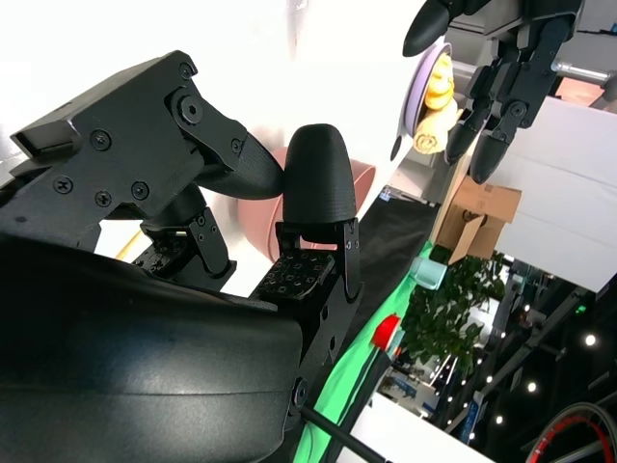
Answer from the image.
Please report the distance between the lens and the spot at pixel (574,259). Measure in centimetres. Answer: It's roughly 222.6 centimetres from the lens.
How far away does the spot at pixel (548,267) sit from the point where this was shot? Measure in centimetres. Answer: Maybe 232.8 centimetres.
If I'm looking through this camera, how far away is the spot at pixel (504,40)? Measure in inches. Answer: About 10.2 inches.
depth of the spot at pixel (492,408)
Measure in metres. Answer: Roughly 5.313 metres from the viewpoint.
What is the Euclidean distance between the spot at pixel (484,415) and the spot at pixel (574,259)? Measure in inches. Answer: 160.1 inches
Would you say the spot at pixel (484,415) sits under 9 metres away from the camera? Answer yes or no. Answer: yes
